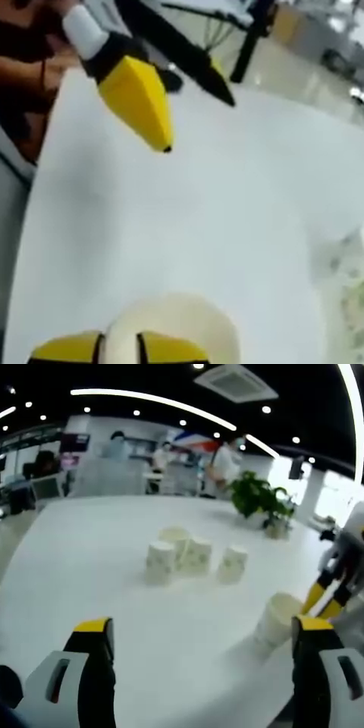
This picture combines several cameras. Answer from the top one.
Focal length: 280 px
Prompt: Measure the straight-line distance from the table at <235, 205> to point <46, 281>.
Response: roughly 225 mm

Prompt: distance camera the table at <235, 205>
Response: roughly 335 mm

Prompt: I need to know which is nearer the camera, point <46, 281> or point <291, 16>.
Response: point <46, 281>

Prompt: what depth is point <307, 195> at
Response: roughly 401 mm

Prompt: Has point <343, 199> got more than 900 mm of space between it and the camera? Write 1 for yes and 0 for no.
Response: 0

